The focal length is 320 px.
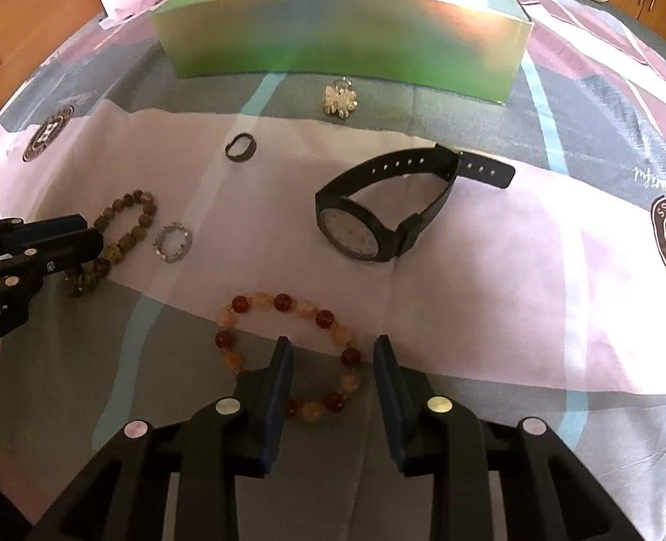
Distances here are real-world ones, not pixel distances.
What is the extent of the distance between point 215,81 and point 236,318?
196mm

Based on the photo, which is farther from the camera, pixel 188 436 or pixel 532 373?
pixel 532 373

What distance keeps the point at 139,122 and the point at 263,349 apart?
208 millimetres

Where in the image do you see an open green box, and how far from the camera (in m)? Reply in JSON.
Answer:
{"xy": [340, 45], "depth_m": 0.176}

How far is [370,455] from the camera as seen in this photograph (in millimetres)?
110

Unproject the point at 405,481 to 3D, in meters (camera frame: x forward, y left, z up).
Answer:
(0.104, -0.028, -0.084)

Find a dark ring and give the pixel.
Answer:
(240,148)

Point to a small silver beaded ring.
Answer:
(174, 241)

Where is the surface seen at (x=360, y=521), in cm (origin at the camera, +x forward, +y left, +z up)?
(9.8, -1.1, -10.1)

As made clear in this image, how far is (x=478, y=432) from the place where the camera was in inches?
2.56

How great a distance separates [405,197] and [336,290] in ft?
0.20

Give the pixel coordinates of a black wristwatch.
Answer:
(382,209)

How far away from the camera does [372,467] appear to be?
10.8 centimetres

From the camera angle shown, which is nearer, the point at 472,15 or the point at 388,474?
the point at 388,474

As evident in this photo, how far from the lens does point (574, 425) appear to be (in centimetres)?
10.4

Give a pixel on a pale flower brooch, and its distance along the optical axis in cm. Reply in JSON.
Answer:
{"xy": [340, 99], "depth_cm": 17.5}

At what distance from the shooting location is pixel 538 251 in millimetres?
140

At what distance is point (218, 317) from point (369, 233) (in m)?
0.08

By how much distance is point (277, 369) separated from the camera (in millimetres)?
99

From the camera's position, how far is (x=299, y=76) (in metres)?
0.20

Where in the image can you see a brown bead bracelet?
(132, 221)

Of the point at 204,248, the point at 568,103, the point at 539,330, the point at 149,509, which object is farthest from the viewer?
the point at 568,103

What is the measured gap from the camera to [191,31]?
0.570 feet
